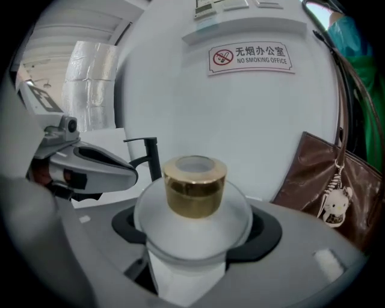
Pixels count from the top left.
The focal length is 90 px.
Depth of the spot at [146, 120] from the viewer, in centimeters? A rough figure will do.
41
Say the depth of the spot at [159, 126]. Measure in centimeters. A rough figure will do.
37
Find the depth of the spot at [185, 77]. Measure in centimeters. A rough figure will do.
26
